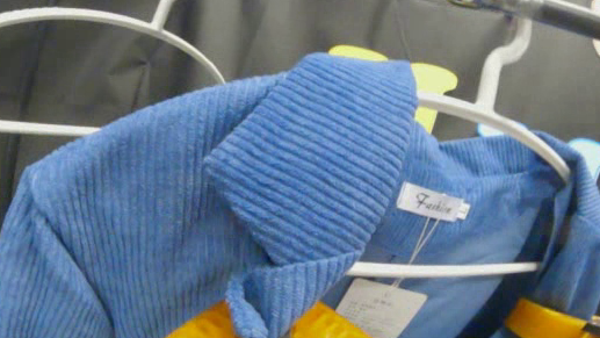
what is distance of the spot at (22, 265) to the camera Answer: Somewhere near 11.8 cm.
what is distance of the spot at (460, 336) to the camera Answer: Somewhere near 23.2 cm.
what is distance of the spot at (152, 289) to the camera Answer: Somewhere near 14.7 cm.
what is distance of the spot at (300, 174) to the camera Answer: Somewhere near 11.3 cm.
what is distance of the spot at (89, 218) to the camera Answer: Somewhere near 12.8 cm.
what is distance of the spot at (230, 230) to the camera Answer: Somewhere near 14.3 cm.
